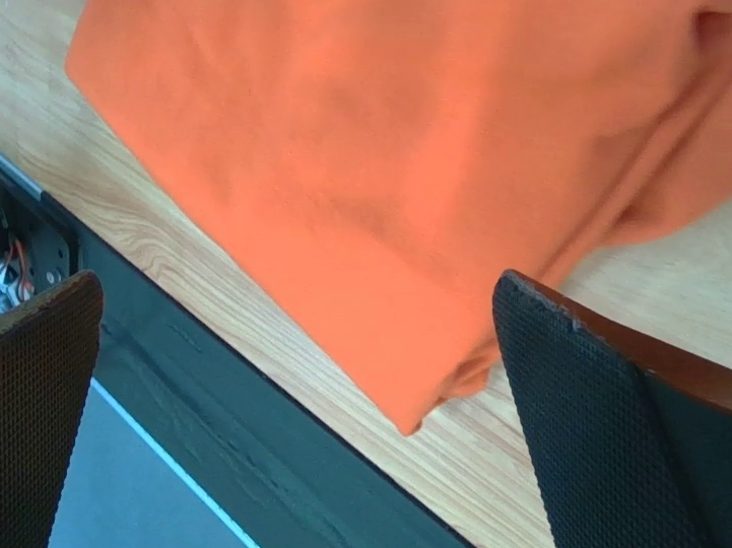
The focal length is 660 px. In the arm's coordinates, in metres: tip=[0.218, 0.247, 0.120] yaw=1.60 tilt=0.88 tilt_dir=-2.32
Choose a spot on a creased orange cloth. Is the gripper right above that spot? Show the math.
Creased orange cloth: at (455, 51)
Going straight down, the gripper lands at: (463, 196)
Offset right in the image ≈ -0.006 m
Offset up in the image ≈ 0.044 m
Image right, in the arm's axes = (cos(yaw), sin(yaw)) = (cos(1.60), sin(1.60)) = (-0.029, 1.000)
Image up, in the arm's axes = (-sin(yaw), cos(yaw)) = (-1.000, -0.029)
Move = offset right × image right + offset up × image up = -0.006 × (-0.029, 1.000) + 0.044 × (-1.000, -0.029) = (-0.044, -0.007) m
Goal = tip + move = (0.218, 0.247) + (-0.044, -0.007) = (0.174, 0.240) m
Length of the move = √((-0.044)² + (-0.007)²) = 0.045 m
Lined up (within 0.02 m)? 0.045 ≥ 0.02, so no
